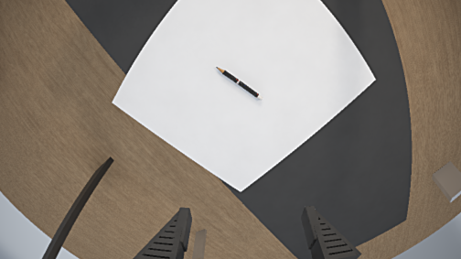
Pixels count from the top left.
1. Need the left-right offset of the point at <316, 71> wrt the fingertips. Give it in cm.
It's 15.8 cm to the right.
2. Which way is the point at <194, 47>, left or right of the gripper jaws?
Left, that's it.
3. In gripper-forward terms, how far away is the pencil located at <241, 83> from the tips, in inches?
Still 11.8 in.
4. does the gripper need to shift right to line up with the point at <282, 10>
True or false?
True
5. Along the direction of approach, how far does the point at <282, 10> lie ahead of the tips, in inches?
12.1 in forward.
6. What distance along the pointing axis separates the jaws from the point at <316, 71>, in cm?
About 30.6 cm, forward only.
